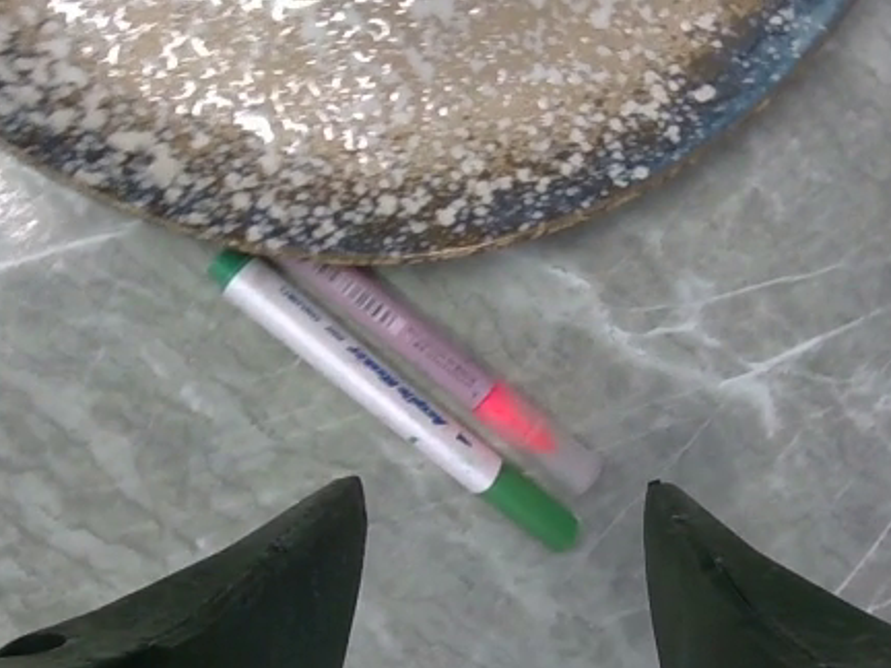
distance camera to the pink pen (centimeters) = 21
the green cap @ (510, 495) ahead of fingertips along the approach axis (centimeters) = 4
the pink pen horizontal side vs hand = left
